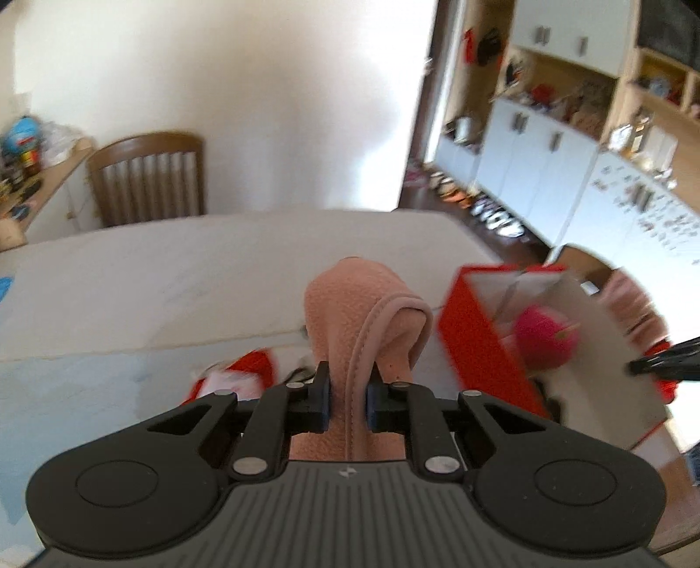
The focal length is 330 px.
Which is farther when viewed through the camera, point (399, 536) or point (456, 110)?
point (456, 110)

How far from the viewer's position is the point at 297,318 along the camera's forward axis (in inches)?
16.84

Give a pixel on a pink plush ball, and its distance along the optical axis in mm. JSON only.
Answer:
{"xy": [547, 340], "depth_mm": 353}

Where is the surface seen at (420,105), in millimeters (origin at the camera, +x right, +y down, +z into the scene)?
(747, -1853, 2851)

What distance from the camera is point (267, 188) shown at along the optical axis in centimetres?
126.8

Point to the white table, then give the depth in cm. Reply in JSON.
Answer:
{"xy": [175, 280], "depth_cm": 45.0}

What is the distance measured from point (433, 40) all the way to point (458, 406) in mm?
3324

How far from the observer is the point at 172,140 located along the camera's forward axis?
3.000 feet

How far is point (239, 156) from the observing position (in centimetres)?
113.5

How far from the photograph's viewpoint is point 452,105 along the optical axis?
8.721ft

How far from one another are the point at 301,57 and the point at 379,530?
1.27 m

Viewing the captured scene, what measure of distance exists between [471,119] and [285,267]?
285.7 centimetres

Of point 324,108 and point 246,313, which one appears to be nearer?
point 246,313

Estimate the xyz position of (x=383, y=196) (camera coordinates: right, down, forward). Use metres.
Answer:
(0.177, -0.439, 1.482)

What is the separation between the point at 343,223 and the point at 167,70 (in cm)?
89.2

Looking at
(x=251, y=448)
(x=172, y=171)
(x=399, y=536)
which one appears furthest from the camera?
(x=172, y=171)

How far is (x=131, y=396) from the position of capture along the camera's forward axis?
0.986 feet

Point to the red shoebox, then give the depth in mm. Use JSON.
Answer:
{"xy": [481, 349], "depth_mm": 329}

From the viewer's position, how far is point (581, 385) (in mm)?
377

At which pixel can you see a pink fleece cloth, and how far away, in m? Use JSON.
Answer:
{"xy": [350, 306], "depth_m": 0.125}

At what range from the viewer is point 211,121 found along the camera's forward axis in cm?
100.4
